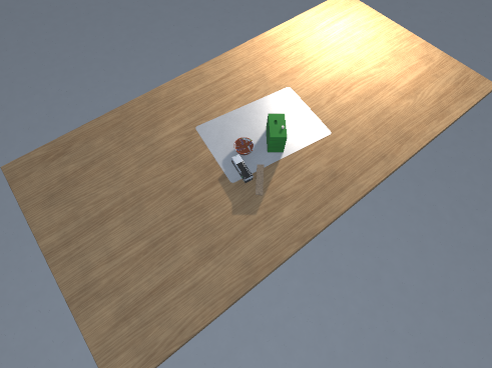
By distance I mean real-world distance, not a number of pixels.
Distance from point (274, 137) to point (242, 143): 12 centimeters
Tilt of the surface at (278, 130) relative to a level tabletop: 2°
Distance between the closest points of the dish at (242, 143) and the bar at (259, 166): 4 centimeters
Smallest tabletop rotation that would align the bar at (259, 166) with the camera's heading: 0°
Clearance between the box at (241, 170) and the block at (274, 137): 9 centimeters
